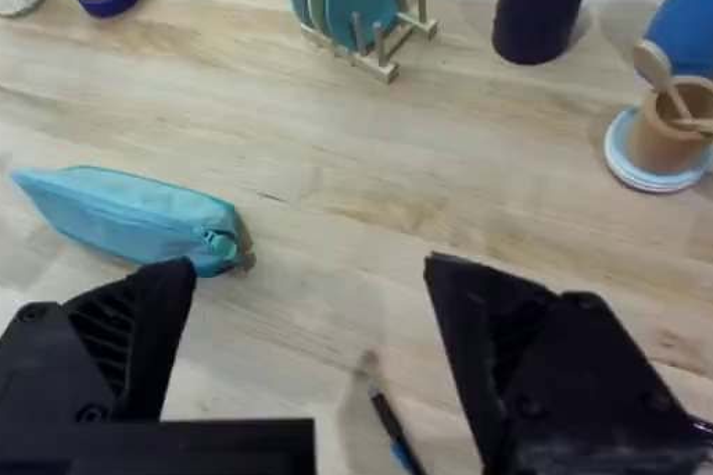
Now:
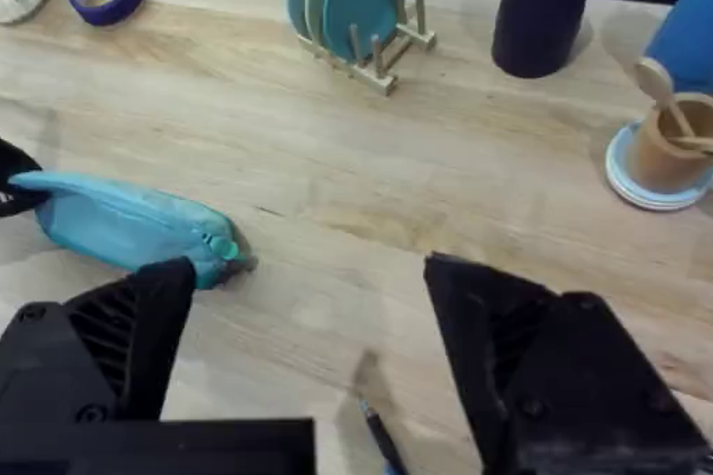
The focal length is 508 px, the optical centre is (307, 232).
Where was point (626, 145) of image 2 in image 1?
[624, 128]
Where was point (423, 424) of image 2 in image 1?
[427, 402]
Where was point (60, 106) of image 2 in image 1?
[64, 96]
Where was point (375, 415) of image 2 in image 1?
[379, 394]
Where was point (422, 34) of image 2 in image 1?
[423, 22]
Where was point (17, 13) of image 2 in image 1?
[20, 5]
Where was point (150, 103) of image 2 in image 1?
[154, 93]
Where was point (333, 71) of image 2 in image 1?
[335, 60]
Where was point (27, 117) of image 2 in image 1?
[33, 108]
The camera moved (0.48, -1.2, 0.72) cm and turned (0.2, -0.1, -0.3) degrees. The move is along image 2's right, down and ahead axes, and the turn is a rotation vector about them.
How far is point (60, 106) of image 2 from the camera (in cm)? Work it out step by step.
Same point in image 1: (64, 96)
Lens distortion: small
Corrected for the turn = (64, 96) rotated by (-0.2, 0.1, 0.3) degrees = (66, 97)
Shift in y = 97 - 106 = -9 px, too small to triangulate
Depth by eye ≈ 62.9 cm
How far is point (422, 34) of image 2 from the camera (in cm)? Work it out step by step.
Same point in image 1: (423, 22)
Lens distortion: small
Corrected for the turn = (423, 22) rotated by (-0.2, 0.1, 0.3) degrees = (425, 25)
Shift in y = 25 - 34 = -9 px, too small to triangulate
Depth by eye ≈ 52.3 cm
